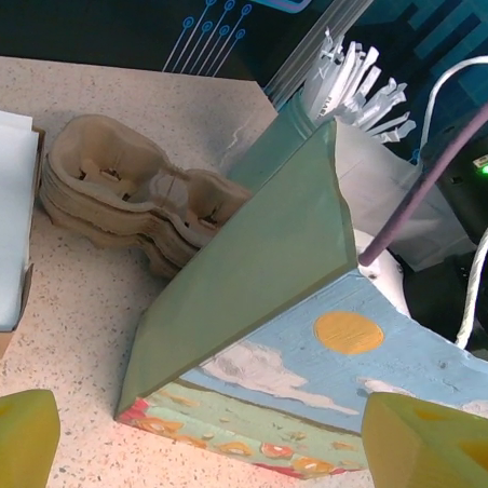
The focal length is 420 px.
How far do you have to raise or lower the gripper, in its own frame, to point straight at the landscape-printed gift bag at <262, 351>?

Shift 6.1 centimetres down.

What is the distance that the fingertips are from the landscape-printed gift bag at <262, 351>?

Distance is 11.7 centimetres.

